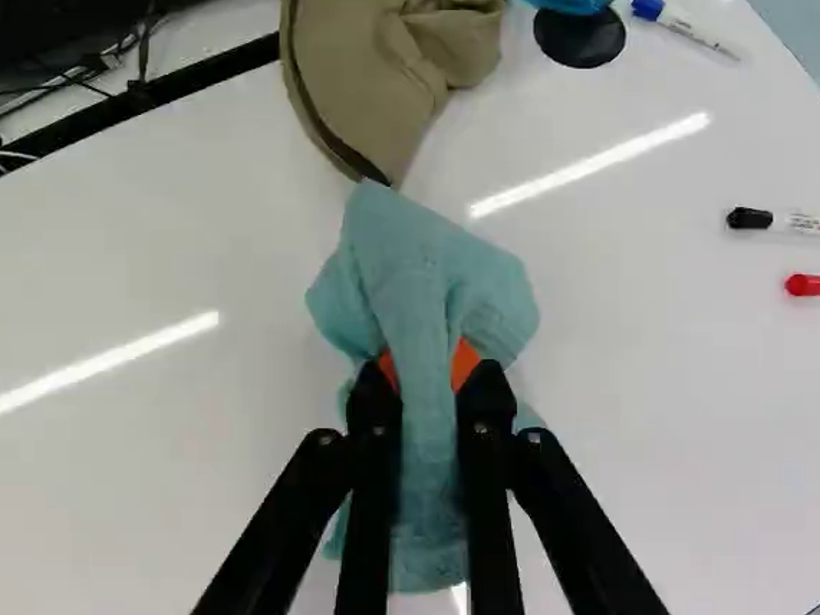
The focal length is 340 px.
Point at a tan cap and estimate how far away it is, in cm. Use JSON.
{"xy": [389, 26], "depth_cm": 29.0}
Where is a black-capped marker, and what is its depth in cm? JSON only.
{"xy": [744, 217], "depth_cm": 27.6}
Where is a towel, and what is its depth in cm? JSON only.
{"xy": [408, 285], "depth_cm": 12.4}
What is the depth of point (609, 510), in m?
0.24
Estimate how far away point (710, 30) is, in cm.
32.1
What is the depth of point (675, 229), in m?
0.29
